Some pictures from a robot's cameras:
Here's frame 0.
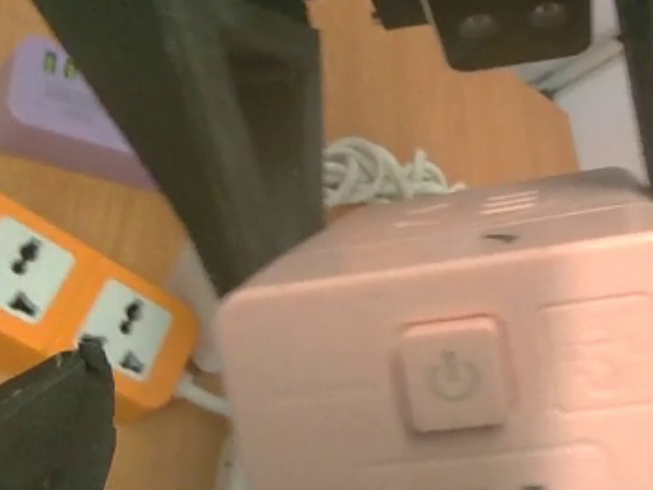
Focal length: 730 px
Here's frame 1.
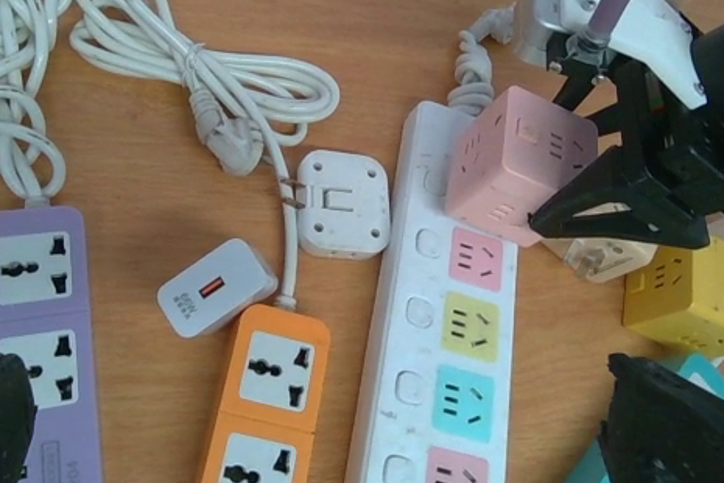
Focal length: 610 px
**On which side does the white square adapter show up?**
Left.

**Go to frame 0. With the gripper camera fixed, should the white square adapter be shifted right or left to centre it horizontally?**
Left.

